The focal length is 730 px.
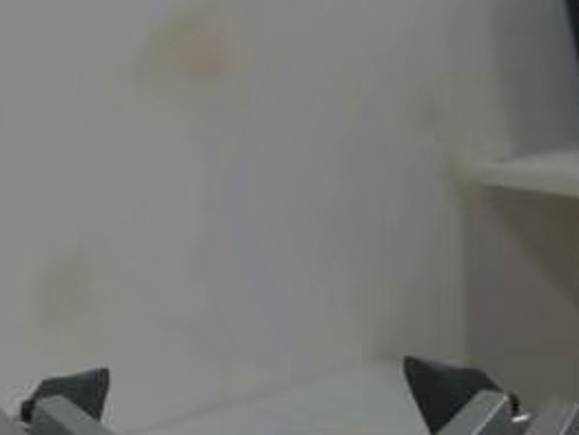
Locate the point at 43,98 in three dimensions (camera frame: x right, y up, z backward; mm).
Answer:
(-209, 100, -603)

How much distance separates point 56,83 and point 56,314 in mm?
199

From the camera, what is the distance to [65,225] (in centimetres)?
61.9

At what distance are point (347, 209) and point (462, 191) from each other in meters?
0.120

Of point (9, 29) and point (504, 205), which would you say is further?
point (504, 205)

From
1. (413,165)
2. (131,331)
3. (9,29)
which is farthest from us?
(413,165)

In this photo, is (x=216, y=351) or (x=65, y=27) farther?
(x=216, y=351)

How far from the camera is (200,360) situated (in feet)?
2.191

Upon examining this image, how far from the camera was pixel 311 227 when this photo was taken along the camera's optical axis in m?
0.686

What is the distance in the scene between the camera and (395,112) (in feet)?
2.294

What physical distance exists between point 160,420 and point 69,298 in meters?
0.141

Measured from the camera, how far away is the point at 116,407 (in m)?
0.648

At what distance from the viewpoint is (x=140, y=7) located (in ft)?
2.031

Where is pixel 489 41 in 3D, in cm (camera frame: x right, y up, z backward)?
(19.0, 17.0, -72.0)

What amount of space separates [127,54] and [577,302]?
514mm

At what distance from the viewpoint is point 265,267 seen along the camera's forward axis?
677 mm

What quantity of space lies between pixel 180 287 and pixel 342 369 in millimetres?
179

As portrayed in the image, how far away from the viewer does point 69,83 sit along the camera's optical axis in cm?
60.8

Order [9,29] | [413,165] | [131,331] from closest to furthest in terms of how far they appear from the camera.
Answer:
[9,29] → [131,331] → [413,165]

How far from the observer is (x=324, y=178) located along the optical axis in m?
0.685

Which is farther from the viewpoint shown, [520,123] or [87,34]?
[520,123]

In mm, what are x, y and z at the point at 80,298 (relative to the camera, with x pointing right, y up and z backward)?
(-184, -71, -630)

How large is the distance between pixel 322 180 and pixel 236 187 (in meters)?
0.082
